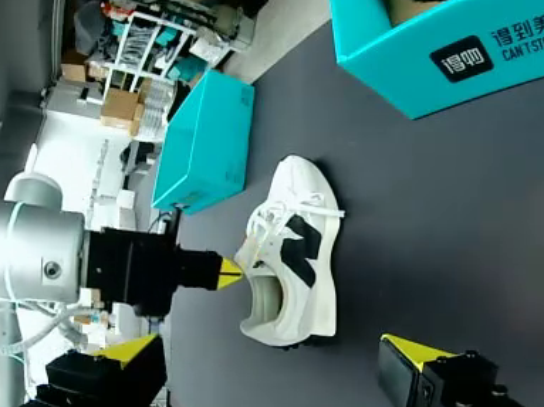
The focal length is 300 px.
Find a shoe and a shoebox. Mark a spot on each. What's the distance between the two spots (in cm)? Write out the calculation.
Shoe: at (283, 257), depth ~ 38.4 cm
Shoebox: at (433, 46), depth ~ 20.5 cm
Offset in the image plane ~ 24.3 cm
Depth offset = 38.4 - 20.5 = 17.9 cm
Straight-line distance = sqrt(offset in the image plane**2 + depth offset**2) = sqrt(24.3**2 + 17.9**2) = 30.2 cm
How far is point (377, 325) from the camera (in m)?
0.340
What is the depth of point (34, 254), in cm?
20.3
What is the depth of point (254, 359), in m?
0.543
